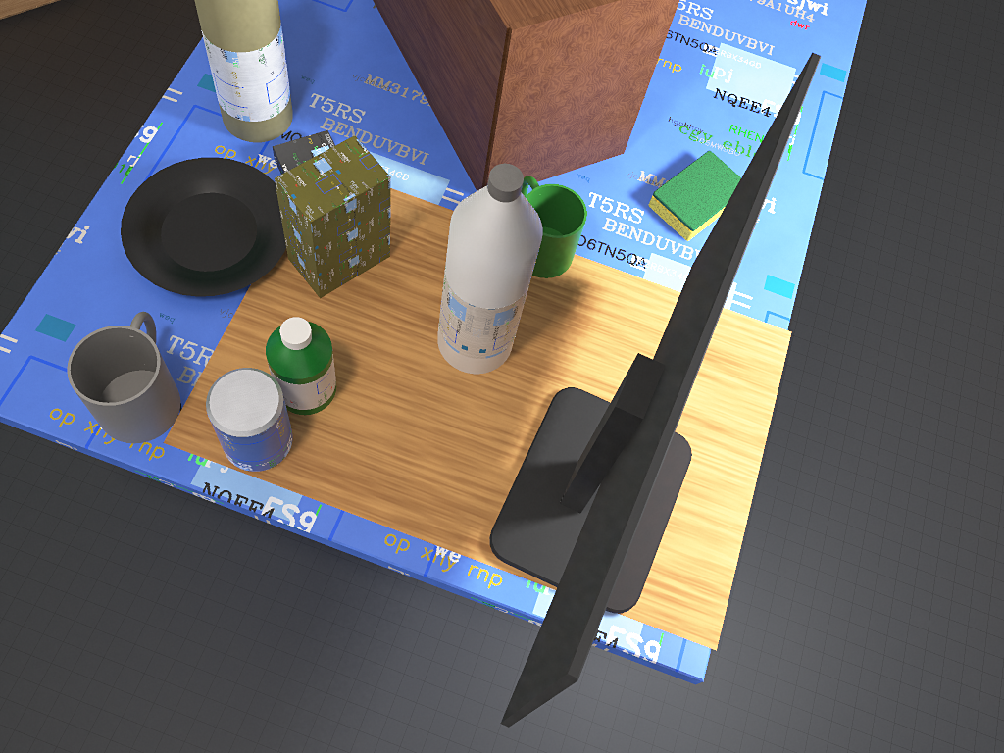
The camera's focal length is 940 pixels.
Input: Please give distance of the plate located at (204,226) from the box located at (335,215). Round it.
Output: roughly 23 centimetres
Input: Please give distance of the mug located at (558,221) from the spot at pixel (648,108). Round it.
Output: roughly 25 centimetres
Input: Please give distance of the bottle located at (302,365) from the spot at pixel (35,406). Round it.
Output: roughly 31 centimetres
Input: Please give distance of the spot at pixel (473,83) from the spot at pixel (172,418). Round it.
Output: roughly 50 centimetres
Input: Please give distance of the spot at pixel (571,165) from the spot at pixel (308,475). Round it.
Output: roughly 52 centimetres
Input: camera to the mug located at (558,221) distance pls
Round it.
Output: roughly 115 centimetres
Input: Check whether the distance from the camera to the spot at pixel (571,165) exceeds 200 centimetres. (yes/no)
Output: no
